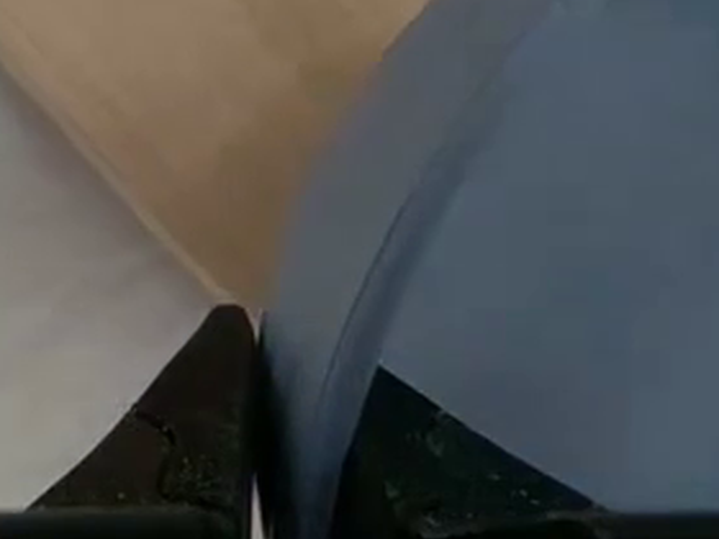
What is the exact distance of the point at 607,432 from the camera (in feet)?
0.508

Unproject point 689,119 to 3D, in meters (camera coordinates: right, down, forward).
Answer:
(0.048, -0.023, 0.135)

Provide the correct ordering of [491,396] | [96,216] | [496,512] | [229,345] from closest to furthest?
[496,512] < [229,345] < [491,396] < [96,216]

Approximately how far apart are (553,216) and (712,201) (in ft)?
0.095

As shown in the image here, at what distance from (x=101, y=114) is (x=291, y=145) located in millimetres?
42

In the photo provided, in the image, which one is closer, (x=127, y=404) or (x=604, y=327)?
(x=604, y=327)

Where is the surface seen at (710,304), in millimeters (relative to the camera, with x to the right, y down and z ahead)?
(57, 5, 155)

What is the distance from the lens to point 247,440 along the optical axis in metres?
0.073

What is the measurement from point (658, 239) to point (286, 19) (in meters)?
0.080

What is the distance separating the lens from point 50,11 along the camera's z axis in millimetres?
140

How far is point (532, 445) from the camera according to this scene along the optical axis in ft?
0.488

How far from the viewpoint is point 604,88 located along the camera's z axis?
12.5cm

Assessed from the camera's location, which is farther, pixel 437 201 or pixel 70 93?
pixel 70 93

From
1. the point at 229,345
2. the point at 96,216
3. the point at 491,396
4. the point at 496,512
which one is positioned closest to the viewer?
the point at 496,512

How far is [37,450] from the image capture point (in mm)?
188

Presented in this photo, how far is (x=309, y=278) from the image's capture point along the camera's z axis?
0.284 ft

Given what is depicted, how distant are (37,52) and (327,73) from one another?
0.203 feet

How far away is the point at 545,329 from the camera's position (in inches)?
5.66

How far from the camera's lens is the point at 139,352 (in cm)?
19.9

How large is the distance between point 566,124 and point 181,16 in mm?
74

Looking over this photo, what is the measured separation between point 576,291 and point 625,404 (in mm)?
25

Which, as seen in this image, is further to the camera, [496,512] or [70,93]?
[70,93]

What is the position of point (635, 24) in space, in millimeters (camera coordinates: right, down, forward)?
(36, -34, 120)
